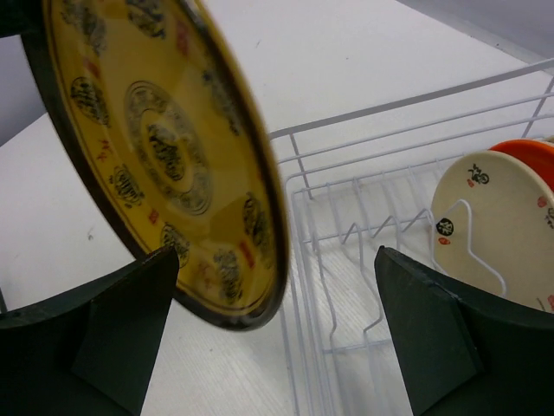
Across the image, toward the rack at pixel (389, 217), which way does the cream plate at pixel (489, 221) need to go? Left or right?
Left.

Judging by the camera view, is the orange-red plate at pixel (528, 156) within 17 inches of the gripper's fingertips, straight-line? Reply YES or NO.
YES.

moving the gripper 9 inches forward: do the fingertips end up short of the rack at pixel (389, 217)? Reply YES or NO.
NO.

